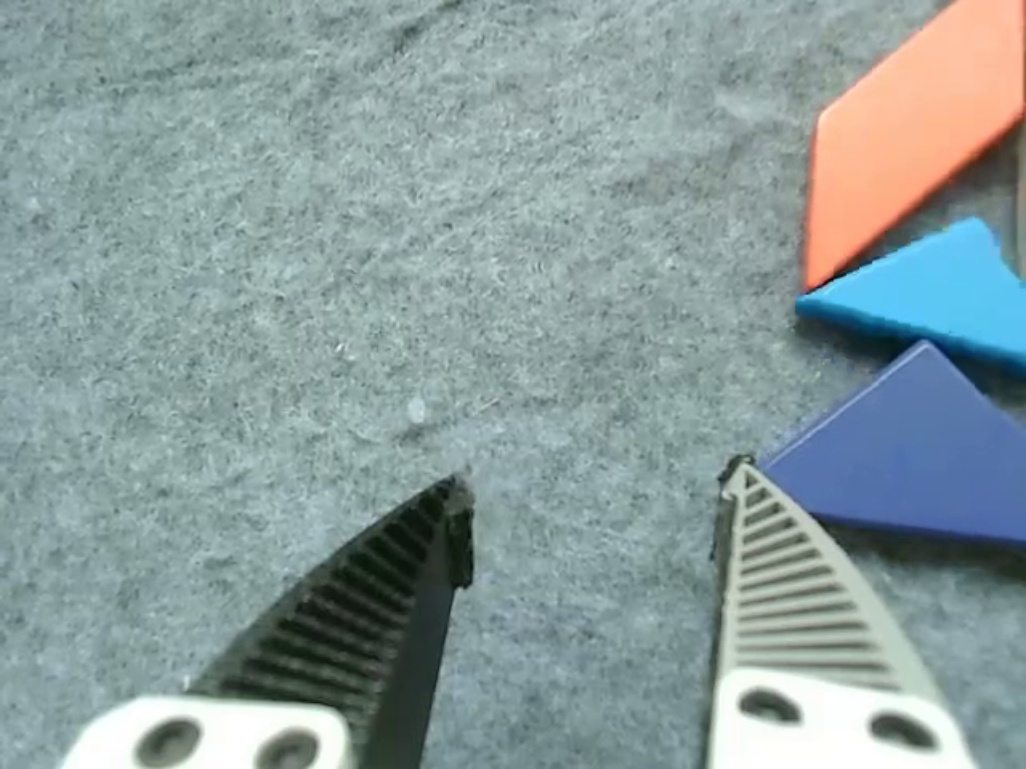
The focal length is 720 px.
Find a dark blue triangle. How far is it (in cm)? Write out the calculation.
Location: (906, 457)
Edge pixels: (888, 528), (911, 347)
Span in the image = √((911 - 888)² + (528 - 347)²) = 182 px
True span ≈ 3.2 cm
Distance from the camera = focal length × true span / span in the image = 720 × 3.2 / 182 = 12.7 cm
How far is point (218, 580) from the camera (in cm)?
16.8
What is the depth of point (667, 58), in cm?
15.9
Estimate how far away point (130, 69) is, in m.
0.20
